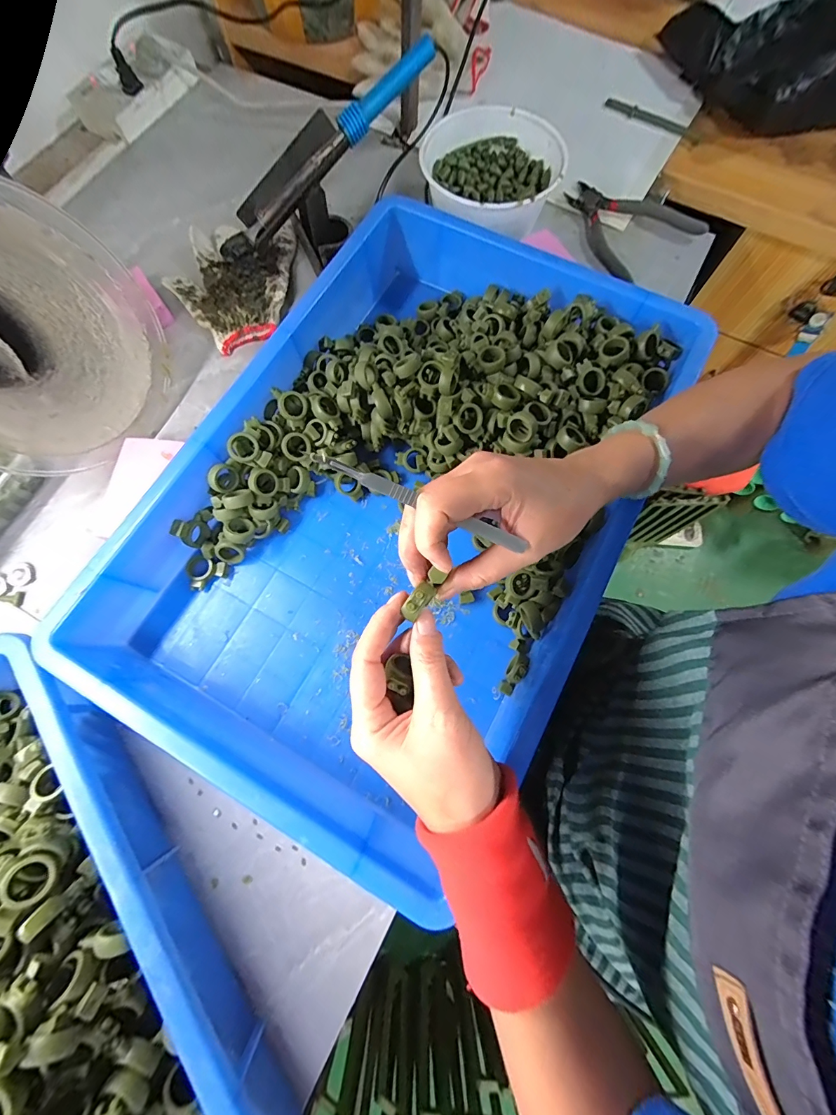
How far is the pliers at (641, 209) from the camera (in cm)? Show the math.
Opposite edges: (572, 194), (631, 283)
True size across the view ≈ 14.2 cm
Apparent size = √((631 - 572)² + (283 - 194)²) = 107 px
Focal length ≈ 390 px
Depth = focal length × true size / apparent size = 390 × 14.2 / 107 = 51.8 cm
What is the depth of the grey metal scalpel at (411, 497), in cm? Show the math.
Opposite edges: (314, 458), (527, 548)
True size across the view ≈ 13.6 cm
Apparent size = √((527 - 314)² + (548 - 458)²) = 231 px
Depth = focal length × true size / apparent size = 390 × 13.6 / 231 = 23.0 cm
